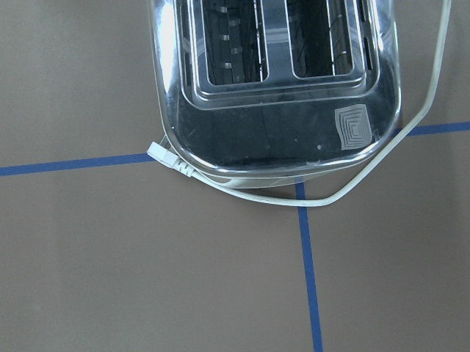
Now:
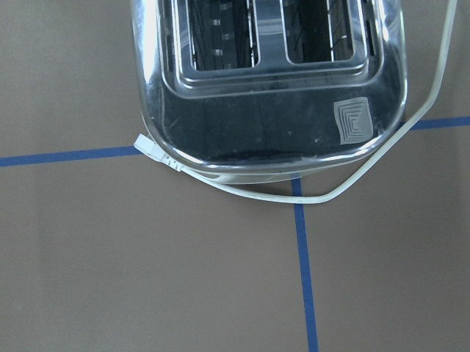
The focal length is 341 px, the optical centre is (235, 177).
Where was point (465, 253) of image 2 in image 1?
[462, 252]
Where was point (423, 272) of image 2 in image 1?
[422, 271]
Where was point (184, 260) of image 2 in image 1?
[194, 261]
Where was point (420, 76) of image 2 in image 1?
[416, 85]
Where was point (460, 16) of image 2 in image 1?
[453, 28]
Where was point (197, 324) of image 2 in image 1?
[207, 322]
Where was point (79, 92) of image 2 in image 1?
[95, 102]
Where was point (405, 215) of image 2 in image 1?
[403, 217]
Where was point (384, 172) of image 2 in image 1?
[383, 176]
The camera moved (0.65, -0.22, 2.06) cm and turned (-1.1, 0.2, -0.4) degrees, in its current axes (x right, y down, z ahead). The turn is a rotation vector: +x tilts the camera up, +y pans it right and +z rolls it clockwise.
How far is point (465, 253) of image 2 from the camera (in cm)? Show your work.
In image 1: (462, 252)
Lens distortion: small
Without the rotation = (462, 252) rotated by (1.1, -0.2, 0.4) degrees = (459, 247)
Parallax in x = 459 - 465 = -6 px, too small to triangulate
Depth by eye ~ 36.0 cm
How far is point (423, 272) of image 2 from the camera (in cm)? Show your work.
In image 1: (422, 271)
Lens distortion: small
Without the rotation = (422, 271) rotated by (1.1, -0.2, 0.4) degrees = (419, 265)
Parallax in y = 265 - 272 = -7 px, too small to triangulate
Depth by eye ~ 35.9 cm
